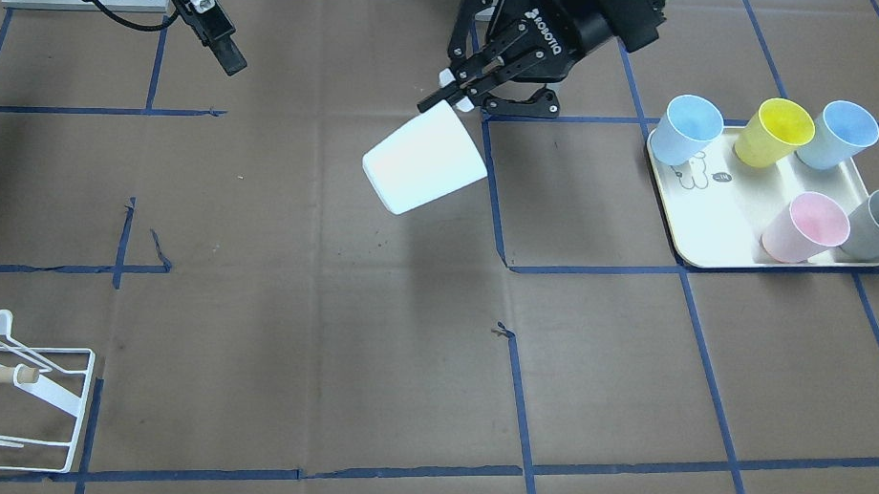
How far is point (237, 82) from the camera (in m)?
0.994
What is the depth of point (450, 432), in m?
0.766
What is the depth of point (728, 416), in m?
0.792
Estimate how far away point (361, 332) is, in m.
0.817
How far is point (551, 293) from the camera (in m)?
0.852
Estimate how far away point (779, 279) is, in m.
0.876
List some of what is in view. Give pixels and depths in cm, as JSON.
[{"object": "white wire cup rack", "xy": [39, 424], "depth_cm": 74.5}, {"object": "pink ikea cup", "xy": [812, 224], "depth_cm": 87.4}]
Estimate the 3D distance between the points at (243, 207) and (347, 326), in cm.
21.6
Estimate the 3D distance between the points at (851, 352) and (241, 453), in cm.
76.0
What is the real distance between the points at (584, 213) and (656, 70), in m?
0.299
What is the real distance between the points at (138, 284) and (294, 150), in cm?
27.4
